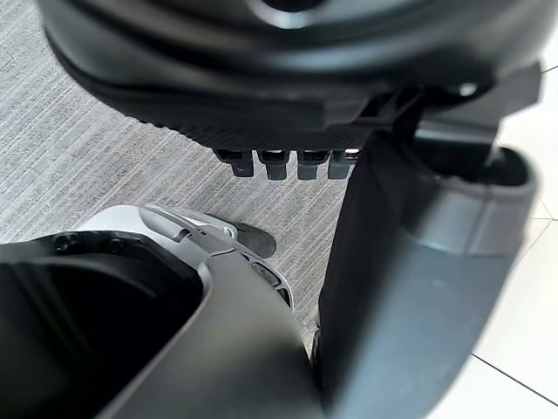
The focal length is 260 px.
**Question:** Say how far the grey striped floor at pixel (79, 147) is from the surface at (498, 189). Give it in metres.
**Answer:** 0.711 metres

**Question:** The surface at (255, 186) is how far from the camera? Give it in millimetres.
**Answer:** 583 millimetres

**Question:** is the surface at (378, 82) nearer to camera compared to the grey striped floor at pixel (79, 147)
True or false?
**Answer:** True

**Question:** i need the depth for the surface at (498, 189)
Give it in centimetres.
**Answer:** 3.8 centimetres

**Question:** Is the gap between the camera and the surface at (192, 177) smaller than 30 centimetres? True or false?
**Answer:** False

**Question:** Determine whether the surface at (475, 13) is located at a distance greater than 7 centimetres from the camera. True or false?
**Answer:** False

